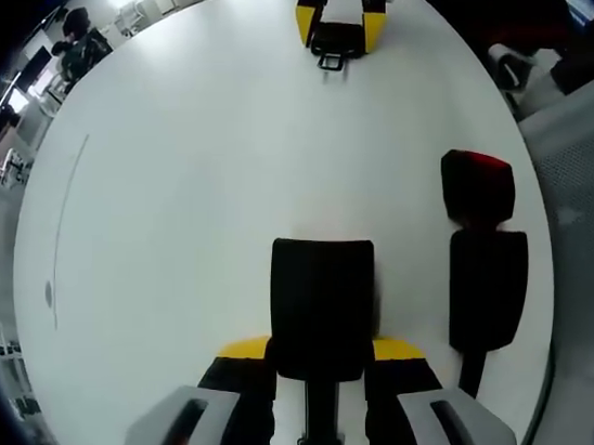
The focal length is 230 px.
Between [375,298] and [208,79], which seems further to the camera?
[208,79]

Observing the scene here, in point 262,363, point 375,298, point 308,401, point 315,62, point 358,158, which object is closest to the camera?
point 262,363

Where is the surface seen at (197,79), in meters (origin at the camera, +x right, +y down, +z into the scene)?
(-0.116, -0.160, 0.205)

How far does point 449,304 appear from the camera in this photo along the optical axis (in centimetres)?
11.9

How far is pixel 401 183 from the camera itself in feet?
0.470

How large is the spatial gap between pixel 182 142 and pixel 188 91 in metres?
0.075

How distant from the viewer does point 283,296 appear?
0.098 metres

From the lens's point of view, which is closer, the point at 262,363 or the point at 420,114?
the point at 262,363

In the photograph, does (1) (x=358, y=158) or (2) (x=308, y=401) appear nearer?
(2) (x=308, y=401)

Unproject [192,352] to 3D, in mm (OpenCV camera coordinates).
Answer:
(-79, 93, 136)

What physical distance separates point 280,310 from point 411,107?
0.181 metres

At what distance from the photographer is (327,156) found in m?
0.156

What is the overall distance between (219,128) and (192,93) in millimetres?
76

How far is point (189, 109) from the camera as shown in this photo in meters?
0.192

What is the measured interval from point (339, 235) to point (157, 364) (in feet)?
0.589

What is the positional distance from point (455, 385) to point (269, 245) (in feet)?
0.552

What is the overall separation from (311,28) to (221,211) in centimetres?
19.8

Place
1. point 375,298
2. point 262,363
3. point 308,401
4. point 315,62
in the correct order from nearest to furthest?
1. point 262,363
2. point 308,401
3. point 375,298
4. point 315,62

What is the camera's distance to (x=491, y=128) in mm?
144

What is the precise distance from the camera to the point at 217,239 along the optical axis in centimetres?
15.3

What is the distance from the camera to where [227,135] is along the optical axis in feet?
0.571

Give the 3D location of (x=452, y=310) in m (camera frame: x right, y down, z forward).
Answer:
(0.092, 0.053, 0.107)

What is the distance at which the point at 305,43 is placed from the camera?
0.183 m
